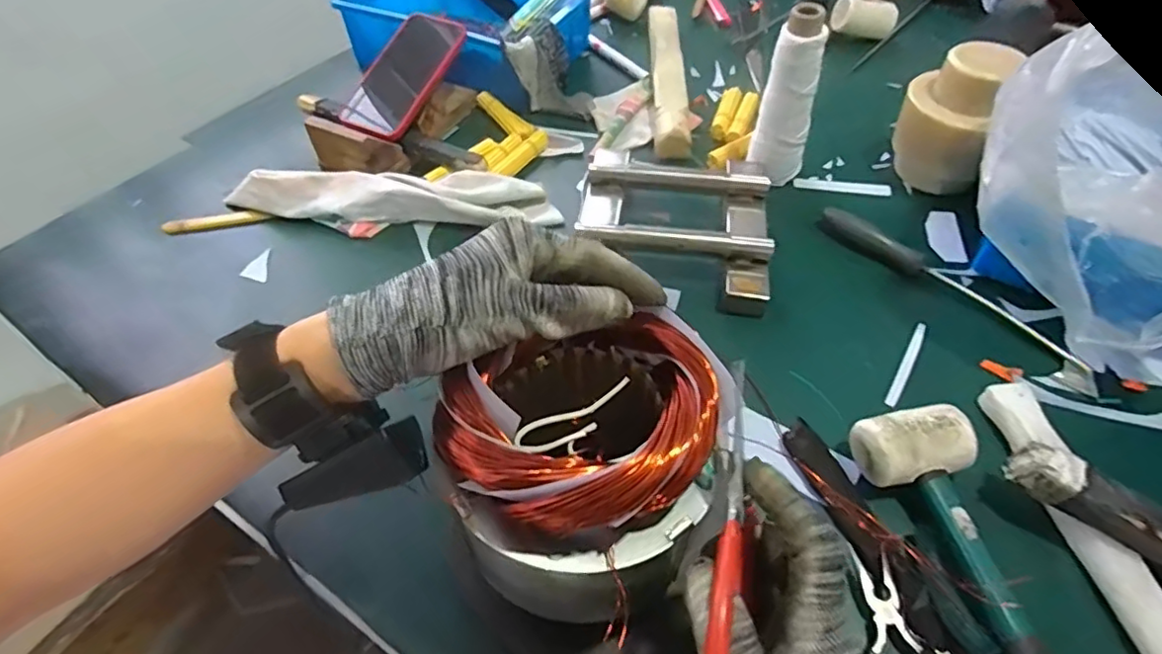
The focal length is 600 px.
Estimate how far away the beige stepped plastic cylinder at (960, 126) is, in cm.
58.9
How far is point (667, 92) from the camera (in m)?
0.740
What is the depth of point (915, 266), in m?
0.541
